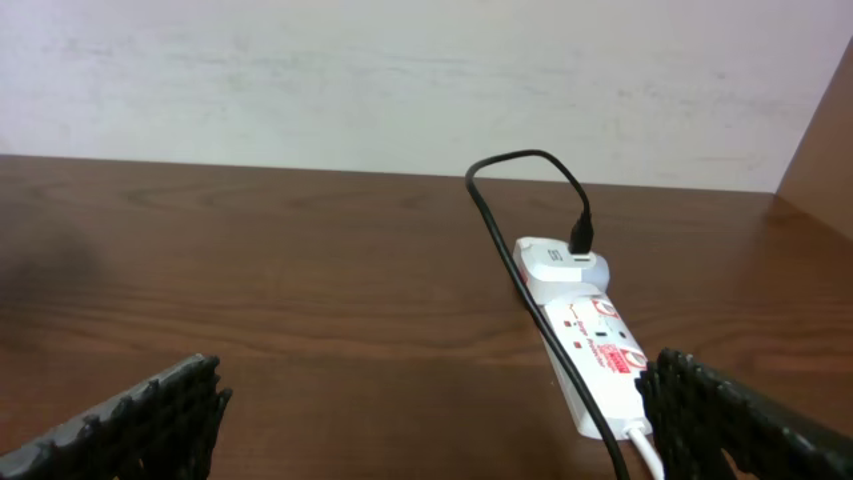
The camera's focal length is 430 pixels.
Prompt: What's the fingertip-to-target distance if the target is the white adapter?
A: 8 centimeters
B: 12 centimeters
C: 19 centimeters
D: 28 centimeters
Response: D

